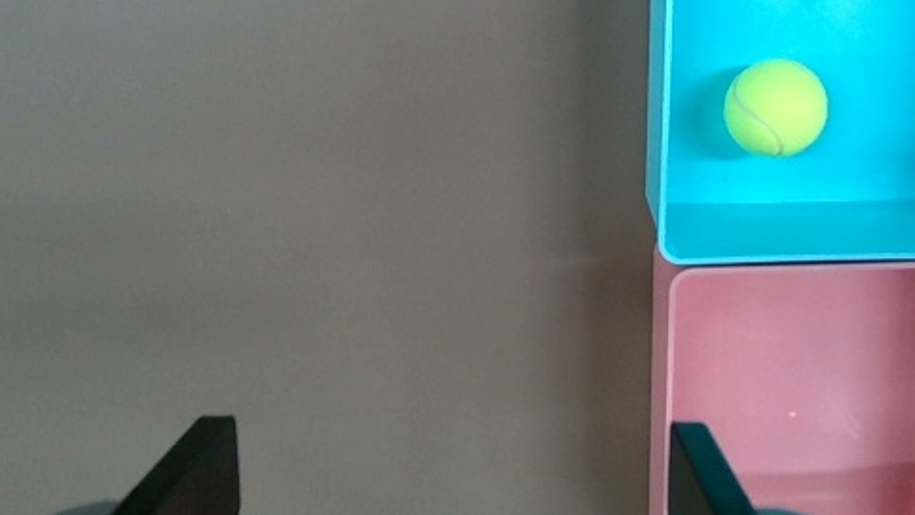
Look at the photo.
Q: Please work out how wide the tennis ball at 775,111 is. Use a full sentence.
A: Width-wise, the tennis ball at 775,111 comes in at 6.3 cm.
